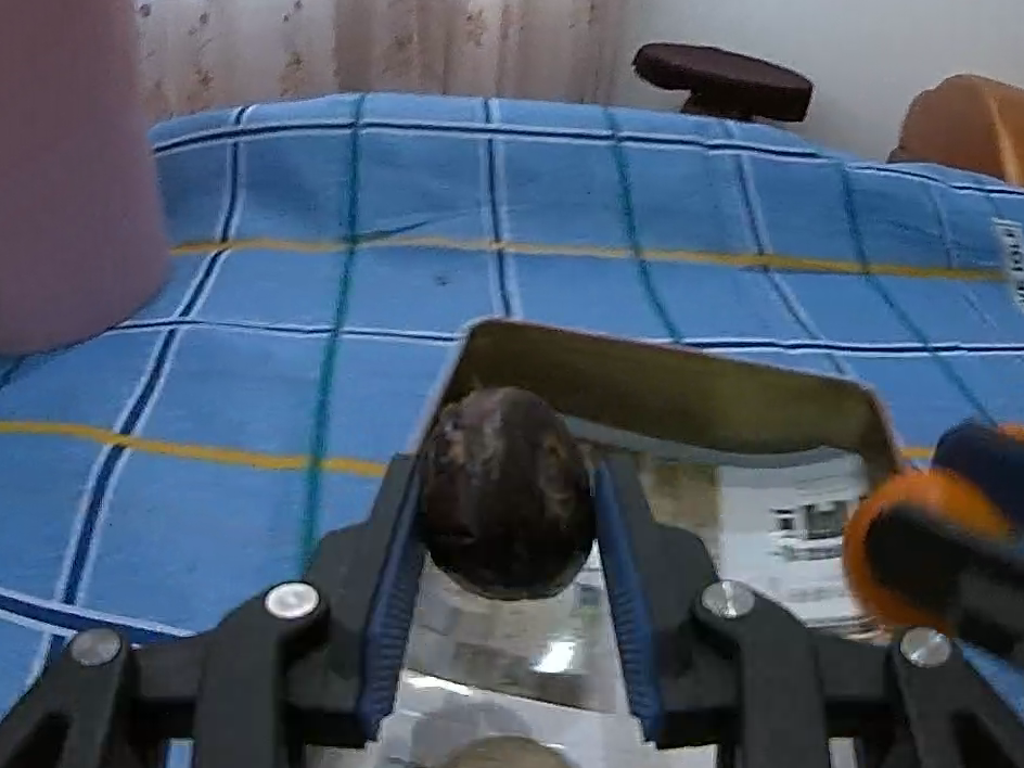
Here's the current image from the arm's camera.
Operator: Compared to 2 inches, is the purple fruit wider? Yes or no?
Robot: No.
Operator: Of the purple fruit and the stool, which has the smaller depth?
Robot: purple fruit
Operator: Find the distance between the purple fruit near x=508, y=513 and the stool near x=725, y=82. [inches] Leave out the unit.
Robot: 80.1
